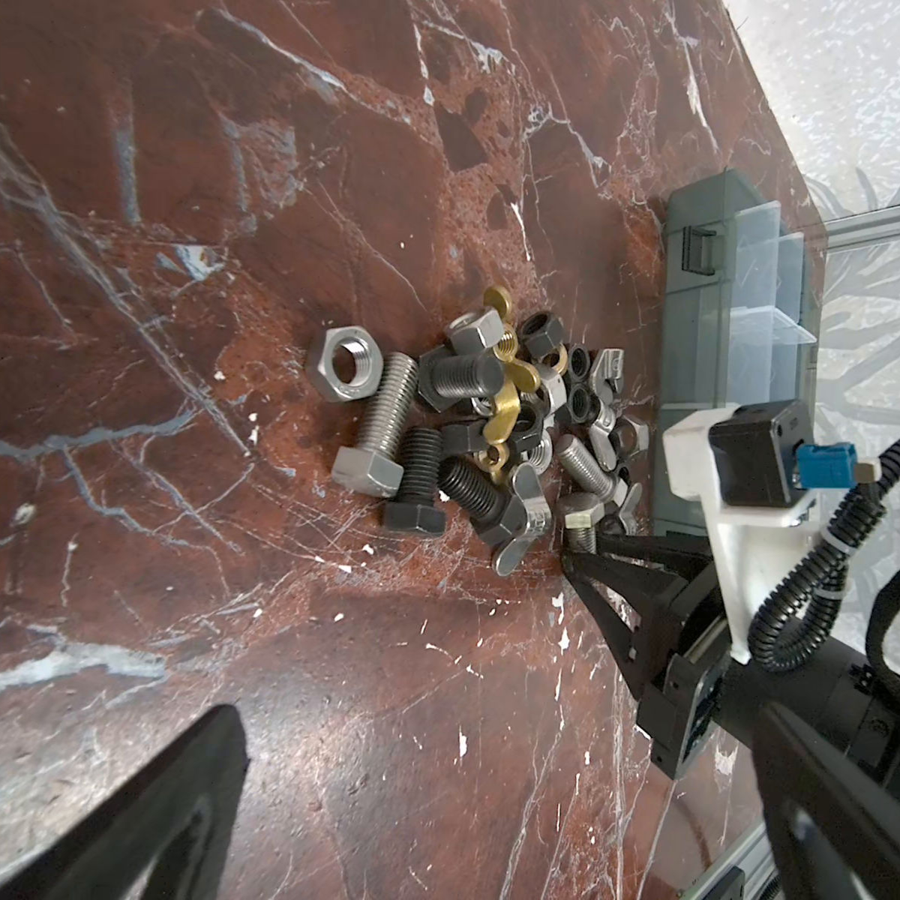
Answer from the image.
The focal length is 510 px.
<question>I need to point straight at the large silver hex nut at x=352, y=335. How much left/right, how much up/down?
A: 2.1in right, 1.6in up
B: 2.1in left, 1.6in down
C: 2.1in right, 1.6in down
D: 2.1in left, 1.6in up</question>
<answer>D: 2.1in left, 1.6in up</answer>
<question>The gripper tips — how far from the grey organizer box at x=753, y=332?
A: 14.4in
B: 25.6in
C: 8.1in</question>
<answer>A: 14.4in</answer>
<question>how far forward along the gripper's axis is the large silver hex nut at x=352, y=335 relative to the finger tips
A: 4.5in
B: 0.8in
C: 2.6in
D: 1.5in</question>
<answer>A: 4.5in</answer>
